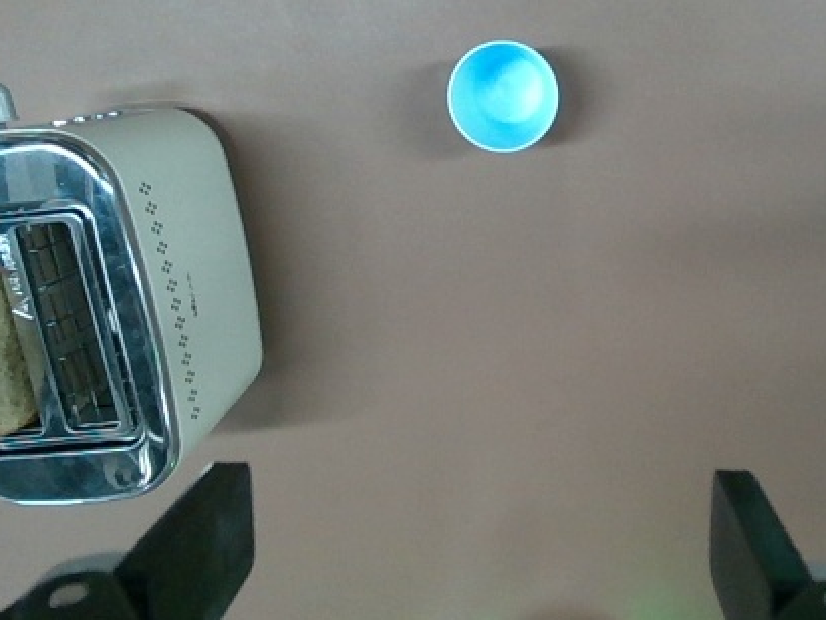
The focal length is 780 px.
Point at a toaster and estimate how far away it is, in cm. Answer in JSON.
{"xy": [103, 214], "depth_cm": 47.5}
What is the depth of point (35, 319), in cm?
49.4
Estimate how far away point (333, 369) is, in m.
0.682
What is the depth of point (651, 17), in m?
0.606
